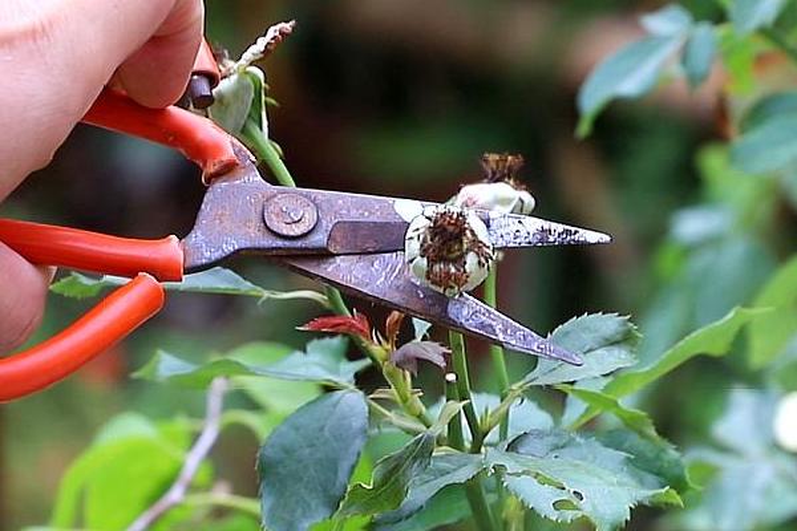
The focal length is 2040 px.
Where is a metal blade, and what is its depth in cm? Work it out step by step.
Location: (424, 300)
Edges: (280, 258), (581, 361)
Apparent span = √((581 − 280)² + (361 − 258)²) = 318 px
Actual span ≈ 8.0 cm
Distance from the camera = focal length × actual span / apparent span = 2040 × 8.0 / 318 = 51.3 cm
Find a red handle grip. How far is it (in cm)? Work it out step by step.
Location: (168, 130)
Edges: (94, 102), (237, 157)
Apparent span = √((237 − 94)² + (157 − 102)²) = 153 px
Actual span ≈ 4.0 cm
Distance from the camera = focal length × actual span / apparent span = 2040 × 4.0 / 153 = 53.3 cm
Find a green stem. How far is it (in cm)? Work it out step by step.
Location: (331, 292)
Edges: (246, 122), (424, 425)
Apparent span = √((424 − 246)² + (425 − 122)²) = 351 px
Actual span ≈ 9.2 cm
Distance from the camera = focal length × actual span / apparent span = 2040 × 9.2 / 351 = 53.5 cm
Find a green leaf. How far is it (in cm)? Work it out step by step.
Location: (189, 286)
Edges: (51, 286), (324, 296)
Apparent span = √((324 − 51)² + (296 − 286)²) = 273 px
Actual span ≈ 7.6 cm
Distance from the camera = focal length × actual span / apparent span = 2040 × 7.6 / 273 = 56.8 cm
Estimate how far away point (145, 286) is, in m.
0.50
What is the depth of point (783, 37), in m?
0.72
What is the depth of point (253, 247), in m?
0.54
